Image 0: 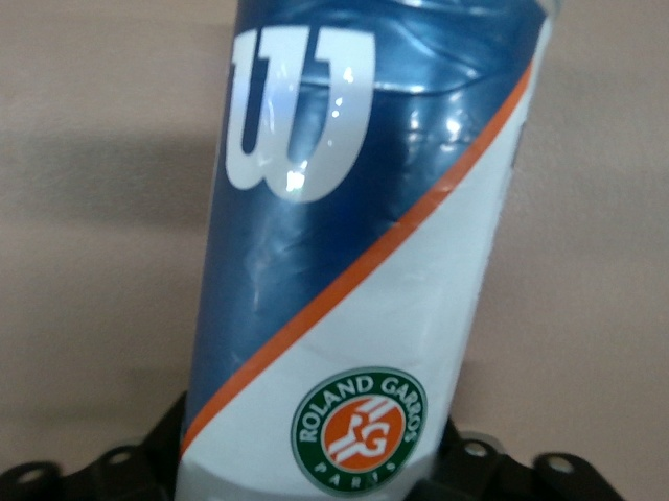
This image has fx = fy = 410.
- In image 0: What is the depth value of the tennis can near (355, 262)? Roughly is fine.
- About 8 cm from the camera.
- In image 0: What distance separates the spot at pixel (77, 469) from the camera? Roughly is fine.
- 16 cm.
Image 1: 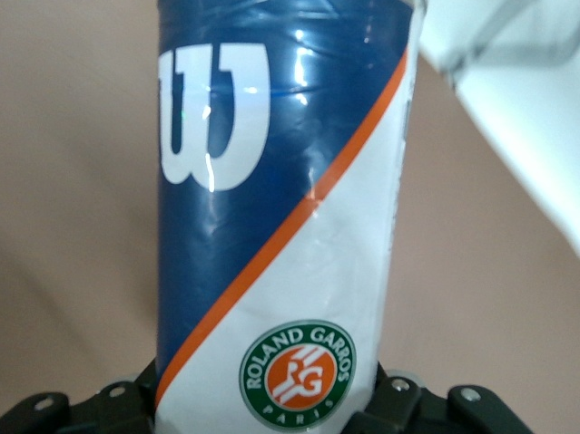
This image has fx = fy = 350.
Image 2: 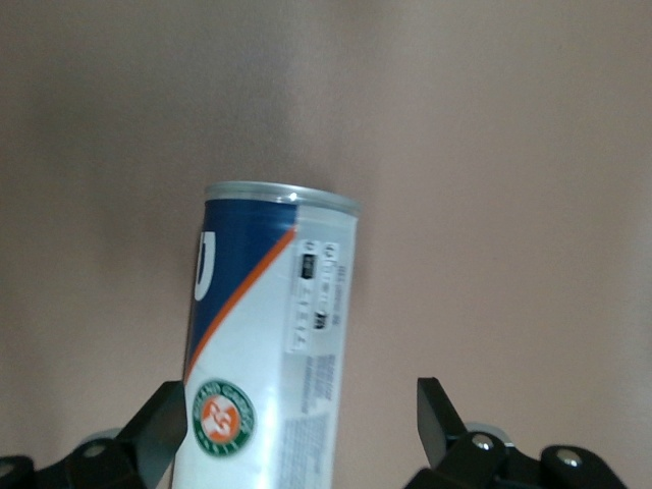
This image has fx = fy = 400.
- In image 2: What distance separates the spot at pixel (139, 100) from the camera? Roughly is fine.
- Maybe 22 cm.
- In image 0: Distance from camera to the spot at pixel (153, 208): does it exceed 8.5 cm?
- Yes
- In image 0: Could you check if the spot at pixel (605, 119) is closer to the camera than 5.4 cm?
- No
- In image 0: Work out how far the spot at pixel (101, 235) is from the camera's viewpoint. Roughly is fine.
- Roughly 14 cm.
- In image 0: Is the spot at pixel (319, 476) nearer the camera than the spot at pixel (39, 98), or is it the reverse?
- The spot at pixel (319, 476) is the nearer one.
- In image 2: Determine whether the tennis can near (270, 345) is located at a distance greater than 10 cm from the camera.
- Yes
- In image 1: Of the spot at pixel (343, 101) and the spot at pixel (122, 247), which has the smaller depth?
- The spot at pixel (343, 101) is in front.
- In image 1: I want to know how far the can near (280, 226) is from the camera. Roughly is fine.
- The can near (280, 226) sits about 8 cm away.
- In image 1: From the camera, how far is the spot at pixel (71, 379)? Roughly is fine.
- The depth is 29 cm.
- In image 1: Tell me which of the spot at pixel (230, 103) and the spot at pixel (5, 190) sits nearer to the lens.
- The spot at pixel (230, 103) is nearer.
